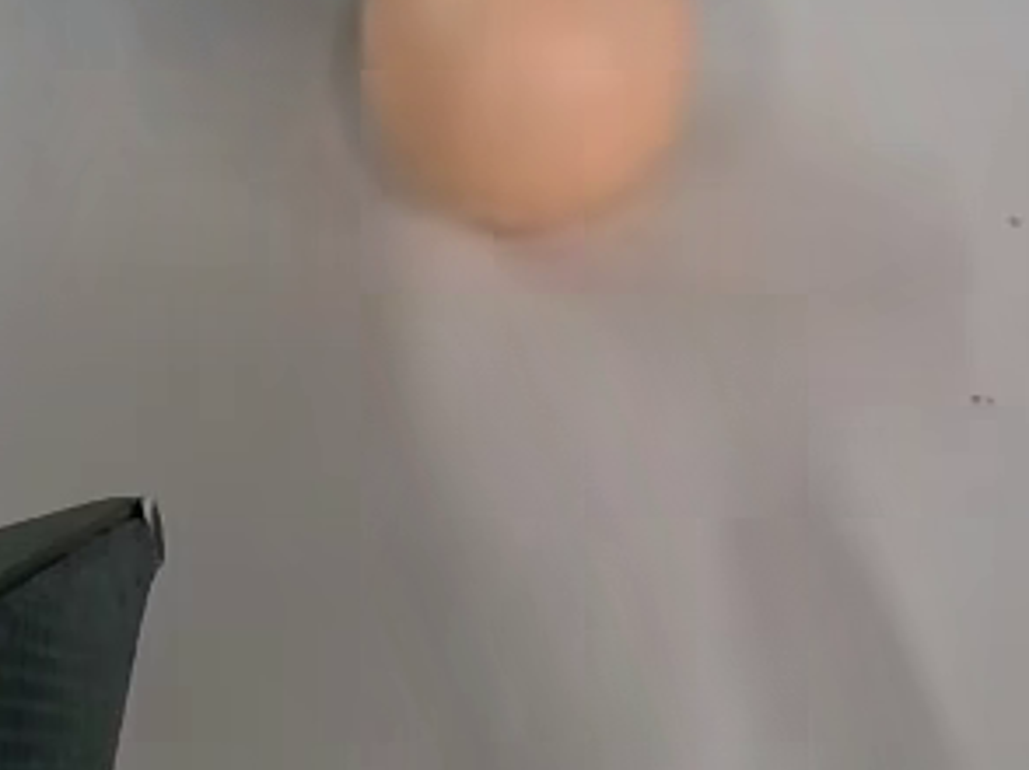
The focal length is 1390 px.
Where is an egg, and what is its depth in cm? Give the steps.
Location: (526, 8)
Endpoints: (362, 42), (694, 42)
Size in pixels = 694 - 362 = 332 px
Real size ≈ 4.3 cm
Depth = focal length × real size / size in pixels = 1390 × 4.3 / 332 = 18.0 cm
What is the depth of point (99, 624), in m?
0.090
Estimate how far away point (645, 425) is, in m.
0.168
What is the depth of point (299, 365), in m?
0.169
